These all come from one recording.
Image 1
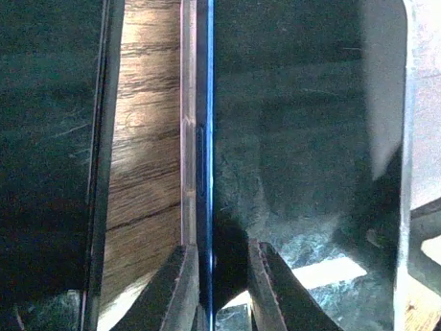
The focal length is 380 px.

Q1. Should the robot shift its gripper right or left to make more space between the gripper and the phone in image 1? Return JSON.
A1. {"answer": "left"}

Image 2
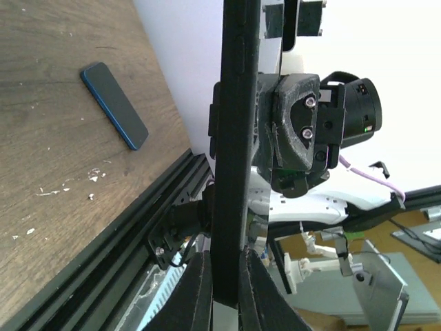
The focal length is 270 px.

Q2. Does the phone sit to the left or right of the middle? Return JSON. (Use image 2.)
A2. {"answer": "left"}

